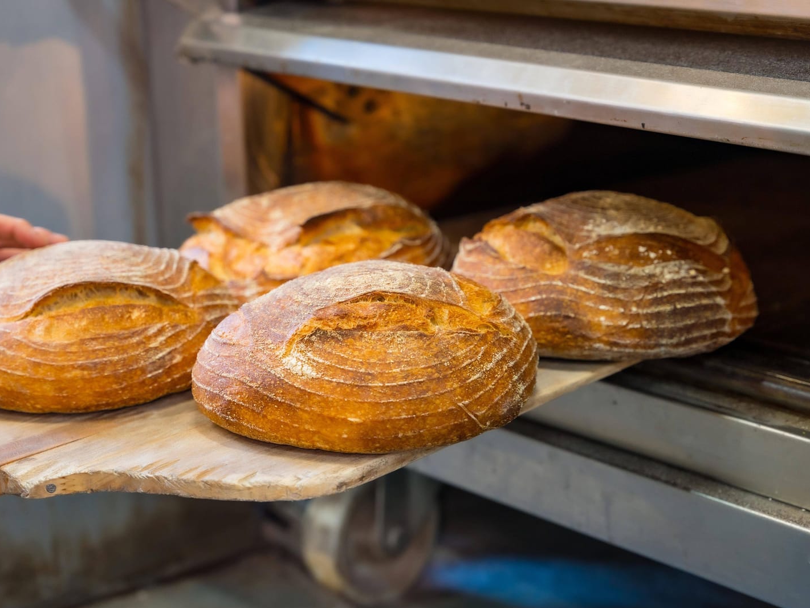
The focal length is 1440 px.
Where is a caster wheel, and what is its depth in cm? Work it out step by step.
Position in the image: (367, 544)
Endpoints: (300, 547), (435, 540)
Size in the image = sqrt((435 - 300)^2 + (547 - 540)^2) = 135 px
True size: about 12.0 cm
Depth = focal length * true size / size in the image = 1440 * 12.0 / 135 = 128.0 cm
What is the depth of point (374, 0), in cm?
102.9
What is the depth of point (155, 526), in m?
1.344
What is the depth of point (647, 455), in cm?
90.1
